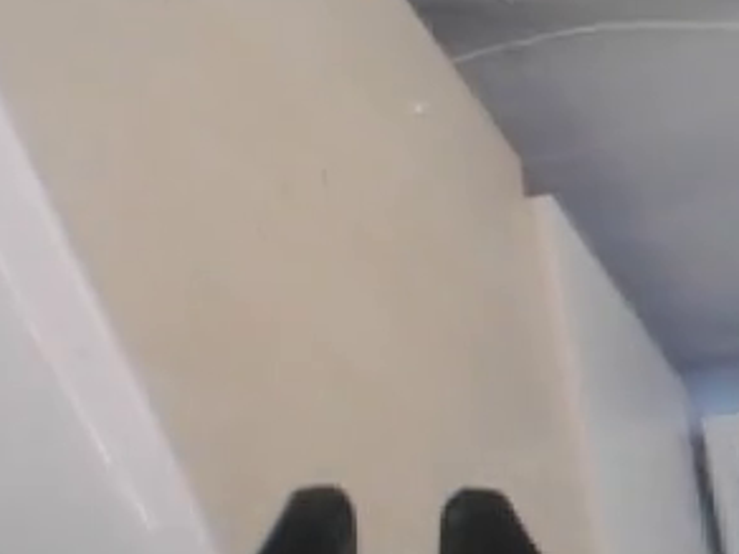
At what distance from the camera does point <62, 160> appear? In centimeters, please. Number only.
31.4
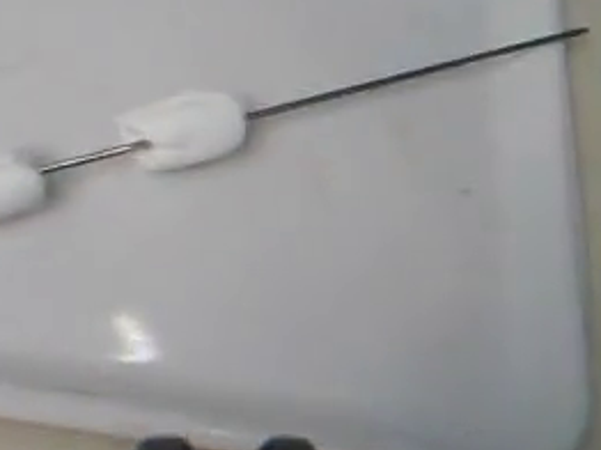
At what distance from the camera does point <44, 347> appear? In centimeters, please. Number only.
25.6
